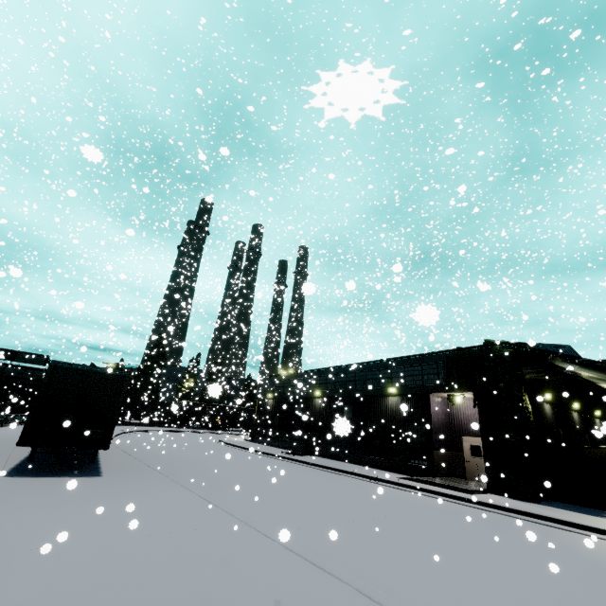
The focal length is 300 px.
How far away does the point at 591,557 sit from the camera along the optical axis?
8.38 metres

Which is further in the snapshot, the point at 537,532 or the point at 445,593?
the point at 537,532

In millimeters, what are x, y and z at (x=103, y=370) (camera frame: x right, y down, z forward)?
(-7729, 2625, 11750)

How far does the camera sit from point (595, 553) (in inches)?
344

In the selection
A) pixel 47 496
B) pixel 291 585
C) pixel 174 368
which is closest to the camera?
pixel 291 585

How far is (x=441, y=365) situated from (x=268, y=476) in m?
13.0

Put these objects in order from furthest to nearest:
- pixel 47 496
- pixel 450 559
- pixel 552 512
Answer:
1. pixel 552 512
2. pixel 47 496
3. pixel 450 559

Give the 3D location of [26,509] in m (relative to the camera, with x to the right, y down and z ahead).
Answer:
(-6.32, 4.72, 6.91)

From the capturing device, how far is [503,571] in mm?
6828

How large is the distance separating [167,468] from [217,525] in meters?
10.4

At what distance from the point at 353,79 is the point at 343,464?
25821mm

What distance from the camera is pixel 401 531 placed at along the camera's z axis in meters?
8.98

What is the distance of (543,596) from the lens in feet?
19.2

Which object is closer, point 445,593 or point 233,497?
point 445,593

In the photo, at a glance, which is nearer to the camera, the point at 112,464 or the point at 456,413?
the point at 112,464

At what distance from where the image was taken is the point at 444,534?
911cm

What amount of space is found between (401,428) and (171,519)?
17699mm

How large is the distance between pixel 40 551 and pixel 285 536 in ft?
12.9

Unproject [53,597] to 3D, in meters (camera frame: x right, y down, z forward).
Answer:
(-3.21, 3.79, 3.89)

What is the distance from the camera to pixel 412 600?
17.1ft

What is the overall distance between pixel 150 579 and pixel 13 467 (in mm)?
10751

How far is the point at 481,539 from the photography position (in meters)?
9.02

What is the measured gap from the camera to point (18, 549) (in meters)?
5.06
